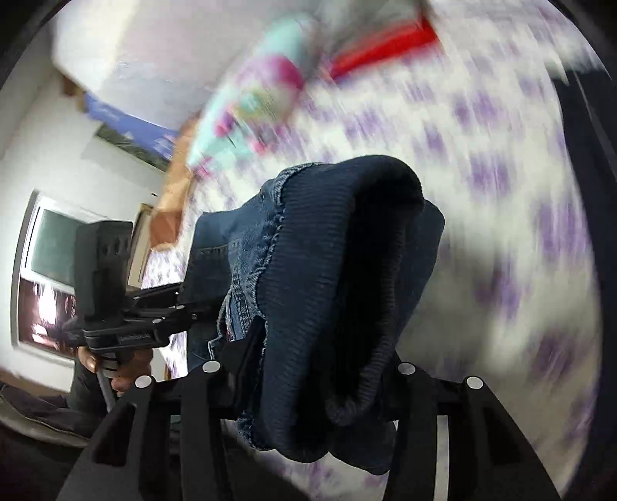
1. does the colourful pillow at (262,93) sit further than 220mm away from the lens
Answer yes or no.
Yes
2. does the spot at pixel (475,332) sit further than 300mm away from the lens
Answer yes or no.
No
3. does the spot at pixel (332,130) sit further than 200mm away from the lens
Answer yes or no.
Yes
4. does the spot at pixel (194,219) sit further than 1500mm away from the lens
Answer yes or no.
No
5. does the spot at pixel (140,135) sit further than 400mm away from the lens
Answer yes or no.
Yes
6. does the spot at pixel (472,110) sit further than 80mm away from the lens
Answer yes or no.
Yes
